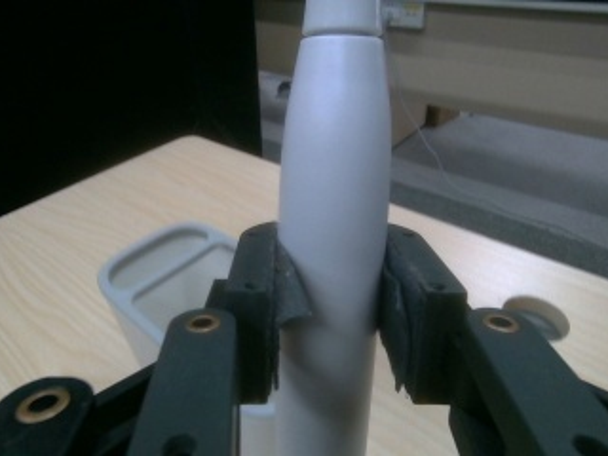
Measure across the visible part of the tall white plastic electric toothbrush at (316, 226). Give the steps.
Physical size ≈ 2.4 cm
Edge pixels: (278, 225), (386, 230)
Size in pixels = sqrt((386 - 278)^2 + (230 - 225)^2) = 108 px
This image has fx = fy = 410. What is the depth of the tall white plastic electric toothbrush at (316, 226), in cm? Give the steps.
Depth = focal length * physical size / size in pixels = 410 * 2.4 / 108 = 9.1 cm
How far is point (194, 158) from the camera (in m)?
0.597
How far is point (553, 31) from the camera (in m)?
1.248
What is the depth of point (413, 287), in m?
0.077
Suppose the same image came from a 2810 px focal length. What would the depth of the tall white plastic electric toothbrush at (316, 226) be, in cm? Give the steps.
Depth = focal length * physical size / size in pixels = 2810 * 2.4 / 108 = 62.4 cm
